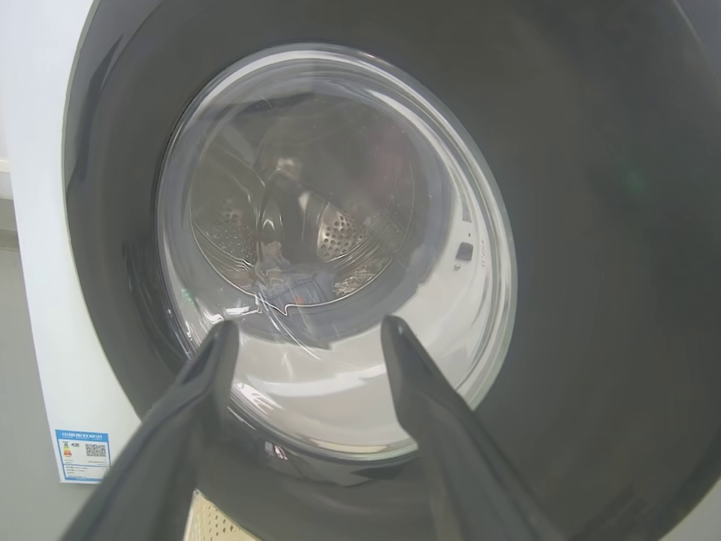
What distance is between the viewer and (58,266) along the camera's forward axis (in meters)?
0.355

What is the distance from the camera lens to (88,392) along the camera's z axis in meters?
0.428

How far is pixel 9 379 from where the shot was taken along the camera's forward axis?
583 millimetres

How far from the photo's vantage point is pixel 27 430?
51.6 cm

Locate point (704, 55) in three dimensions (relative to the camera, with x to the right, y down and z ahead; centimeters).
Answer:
(12.2, -7.6, 13.6)

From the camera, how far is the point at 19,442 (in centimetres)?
49.3

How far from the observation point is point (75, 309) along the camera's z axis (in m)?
0.375

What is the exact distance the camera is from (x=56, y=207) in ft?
1.082

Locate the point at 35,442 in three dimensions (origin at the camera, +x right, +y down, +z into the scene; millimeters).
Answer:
(-517, 276, 502)

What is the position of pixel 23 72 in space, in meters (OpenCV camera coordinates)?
(-0.286, -0.171, 0.277)

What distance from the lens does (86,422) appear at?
0.449 metres

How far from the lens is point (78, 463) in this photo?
478 mm

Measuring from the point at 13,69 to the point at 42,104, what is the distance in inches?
1.32

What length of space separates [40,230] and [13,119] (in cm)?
10.5
